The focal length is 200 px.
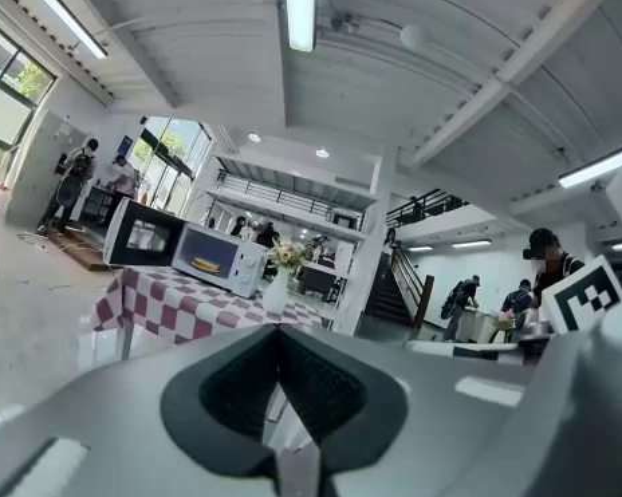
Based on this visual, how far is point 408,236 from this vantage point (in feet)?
17.345

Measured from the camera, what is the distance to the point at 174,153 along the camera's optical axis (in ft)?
13.894

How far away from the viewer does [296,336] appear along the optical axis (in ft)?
0.313

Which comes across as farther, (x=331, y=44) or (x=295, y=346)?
(x=331, y=44)

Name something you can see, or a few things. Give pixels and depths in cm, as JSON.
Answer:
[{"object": "microwave", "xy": [208, 259], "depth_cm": 89.1}]

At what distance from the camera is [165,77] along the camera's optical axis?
1.849 meters

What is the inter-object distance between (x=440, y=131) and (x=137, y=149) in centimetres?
579.1

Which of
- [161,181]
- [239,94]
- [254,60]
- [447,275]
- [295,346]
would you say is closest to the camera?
[295,346]

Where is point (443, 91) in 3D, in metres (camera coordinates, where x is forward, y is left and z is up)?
(1.503, -1.353, 1.468)

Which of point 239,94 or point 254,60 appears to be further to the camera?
point 239,94

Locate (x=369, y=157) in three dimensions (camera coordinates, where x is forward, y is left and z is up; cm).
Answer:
(263.3, -83.4, 124.2)

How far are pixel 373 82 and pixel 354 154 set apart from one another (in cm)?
104.8

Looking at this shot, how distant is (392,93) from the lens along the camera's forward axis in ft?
5.693

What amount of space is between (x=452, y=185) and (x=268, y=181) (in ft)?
8.717

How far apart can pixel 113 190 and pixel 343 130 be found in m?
4.373

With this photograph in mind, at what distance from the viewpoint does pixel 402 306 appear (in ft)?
15.865

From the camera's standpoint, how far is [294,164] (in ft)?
15.981

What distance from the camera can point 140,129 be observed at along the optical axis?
3181 mm
